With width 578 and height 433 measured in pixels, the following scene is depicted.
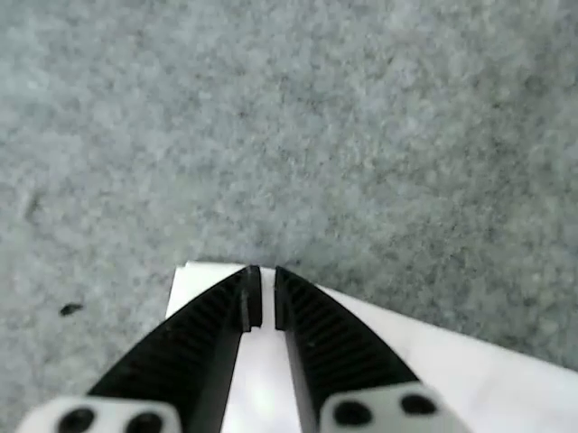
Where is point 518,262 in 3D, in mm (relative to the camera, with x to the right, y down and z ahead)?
(69, 15, 119)

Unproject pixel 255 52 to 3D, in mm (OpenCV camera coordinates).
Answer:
(-6, -42, 108)

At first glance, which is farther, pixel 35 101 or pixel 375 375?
pixel 35 101

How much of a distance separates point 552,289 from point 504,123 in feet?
0.165

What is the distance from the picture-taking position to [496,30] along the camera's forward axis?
0.111 metres

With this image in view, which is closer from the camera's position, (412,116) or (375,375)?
(375,375)

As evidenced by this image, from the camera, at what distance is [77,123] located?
10.9 centimetres

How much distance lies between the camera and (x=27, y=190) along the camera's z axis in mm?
113

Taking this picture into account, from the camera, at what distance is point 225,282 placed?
4.61 inches

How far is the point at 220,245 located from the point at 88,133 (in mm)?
47

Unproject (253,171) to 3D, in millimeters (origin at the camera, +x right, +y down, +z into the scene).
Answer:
(-7, -11, 114)

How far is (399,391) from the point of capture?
0.077 m

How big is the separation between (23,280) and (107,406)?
0.206 feet

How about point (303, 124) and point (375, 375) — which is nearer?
point (375, 375)

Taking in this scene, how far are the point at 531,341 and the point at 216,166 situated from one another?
0.349 ft

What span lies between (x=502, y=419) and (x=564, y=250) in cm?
5.5

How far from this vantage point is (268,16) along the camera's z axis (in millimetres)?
107

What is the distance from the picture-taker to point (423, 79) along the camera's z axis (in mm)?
113

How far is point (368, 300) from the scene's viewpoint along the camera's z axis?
0.121 metres

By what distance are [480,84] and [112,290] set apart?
119 millimetres

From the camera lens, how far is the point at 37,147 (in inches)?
4.35
